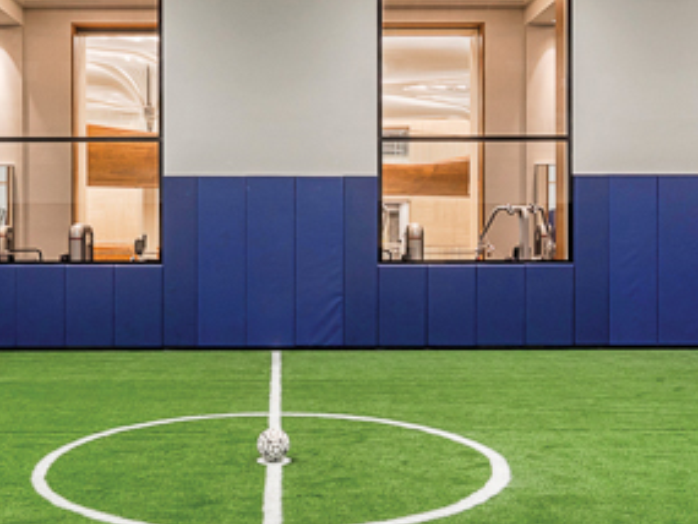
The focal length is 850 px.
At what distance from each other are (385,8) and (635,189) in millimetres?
6877

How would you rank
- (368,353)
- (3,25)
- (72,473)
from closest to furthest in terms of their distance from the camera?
1. (72,473)
2. (368,353)
3. (3,25)

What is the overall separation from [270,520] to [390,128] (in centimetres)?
1423

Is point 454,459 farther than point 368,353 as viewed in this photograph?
No

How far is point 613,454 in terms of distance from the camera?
5004mm

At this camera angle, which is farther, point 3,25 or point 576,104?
point 3,25

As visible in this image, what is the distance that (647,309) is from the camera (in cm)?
993

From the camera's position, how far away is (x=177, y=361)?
28.0 ft

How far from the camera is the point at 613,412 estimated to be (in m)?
6.18

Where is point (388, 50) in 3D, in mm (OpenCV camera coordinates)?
(683, -4027, 15996)

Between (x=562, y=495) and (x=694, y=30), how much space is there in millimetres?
7371

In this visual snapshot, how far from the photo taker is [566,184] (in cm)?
993

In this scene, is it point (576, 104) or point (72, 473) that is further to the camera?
point (576, 104)

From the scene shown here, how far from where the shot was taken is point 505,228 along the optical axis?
49.1ft

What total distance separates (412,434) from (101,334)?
16.9ft

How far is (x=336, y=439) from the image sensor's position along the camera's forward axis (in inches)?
203

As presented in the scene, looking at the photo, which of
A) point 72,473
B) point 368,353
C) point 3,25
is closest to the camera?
point 72,473

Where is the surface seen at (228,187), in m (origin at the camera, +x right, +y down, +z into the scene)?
(-1.39, -0.86, 9.49)

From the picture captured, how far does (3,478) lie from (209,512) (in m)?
1.23

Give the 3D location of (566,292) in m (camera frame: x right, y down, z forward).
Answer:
(2.40, 0.32, 9.84)

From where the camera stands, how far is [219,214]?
9509 mm

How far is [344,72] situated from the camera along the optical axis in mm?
9524

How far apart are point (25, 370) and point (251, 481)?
14.3 feet
